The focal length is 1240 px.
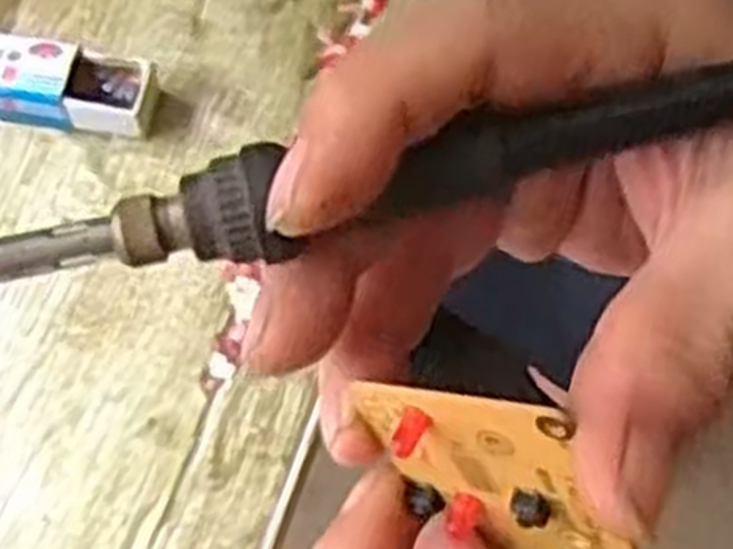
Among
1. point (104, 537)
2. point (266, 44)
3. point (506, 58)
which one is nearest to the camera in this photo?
point (506, 58)

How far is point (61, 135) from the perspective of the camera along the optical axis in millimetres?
389

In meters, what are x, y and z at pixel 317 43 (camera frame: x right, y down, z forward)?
(-0.016, -0.076, 0.401)

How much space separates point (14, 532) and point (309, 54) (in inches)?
6.65

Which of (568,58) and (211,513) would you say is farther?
(211,513)

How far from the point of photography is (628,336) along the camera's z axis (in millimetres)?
217

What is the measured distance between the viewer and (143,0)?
40.7cm

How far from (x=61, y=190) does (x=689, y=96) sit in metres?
0.220

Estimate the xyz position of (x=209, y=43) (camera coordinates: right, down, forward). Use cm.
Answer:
(-5.1, -7.5, 40.0)

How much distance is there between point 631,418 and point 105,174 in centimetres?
22.1

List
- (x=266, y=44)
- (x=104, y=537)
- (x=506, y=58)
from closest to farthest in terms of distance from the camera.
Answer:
(x=506, y=58) < (x=104, y=537) < (x=266, y=44)

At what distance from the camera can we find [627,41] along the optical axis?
8.58 inches

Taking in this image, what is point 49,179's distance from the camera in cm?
38.4

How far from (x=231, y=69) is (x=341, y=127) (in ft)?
0.668

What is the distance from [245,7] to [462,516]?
0.707 feet

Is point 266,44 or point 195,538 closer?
point 195,538

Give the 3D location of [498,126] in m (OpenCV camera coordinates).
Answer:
(0.024, -0.027, 0.221)

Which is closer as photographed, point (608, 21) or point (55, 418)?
point (608, 21)

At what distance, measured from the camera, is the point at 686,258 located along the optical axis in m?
0.223

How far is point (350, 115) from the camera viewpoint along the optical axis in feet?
0.658

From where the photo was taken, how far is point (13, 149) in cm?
39.0

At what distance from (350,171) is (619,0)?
0.061 metres

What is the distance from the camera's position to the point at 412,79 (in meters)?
0.201
